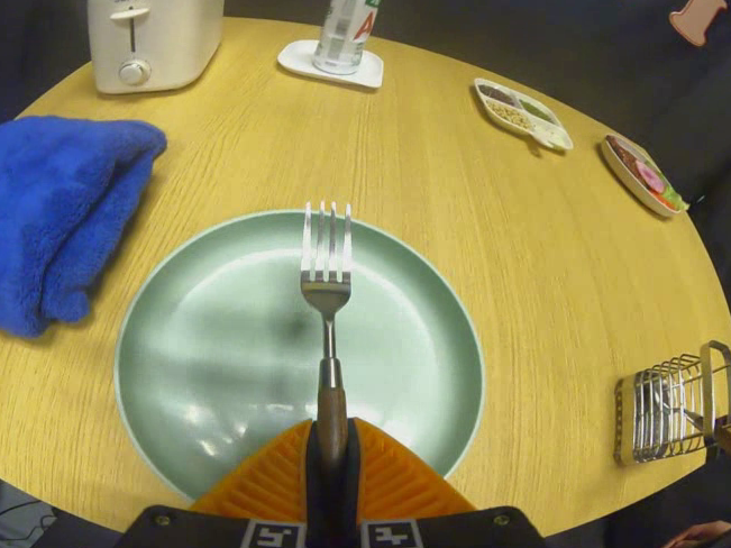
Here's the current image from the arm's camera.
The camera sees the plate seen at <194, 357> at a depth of 18.3cm.
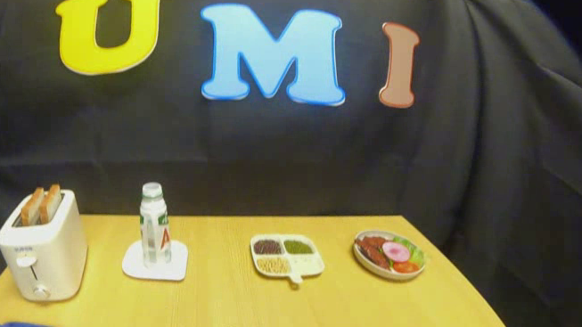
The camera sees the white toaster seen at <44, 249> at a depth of 31.4cm.
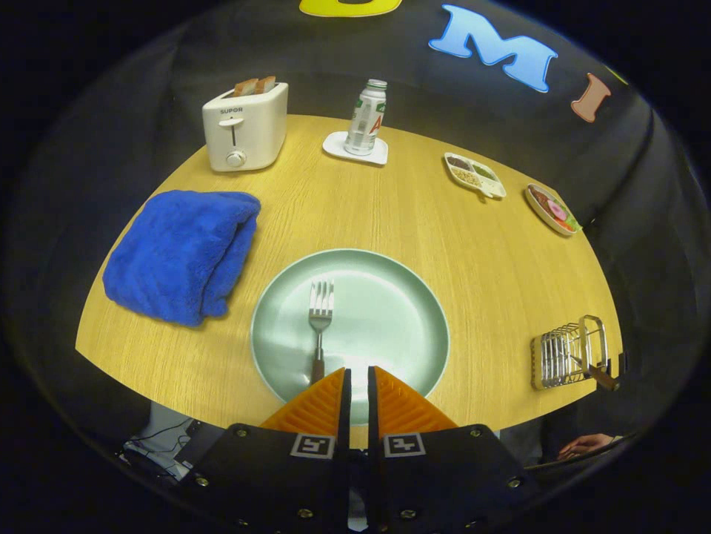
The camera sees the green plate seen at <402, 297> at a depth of 27.6cm.
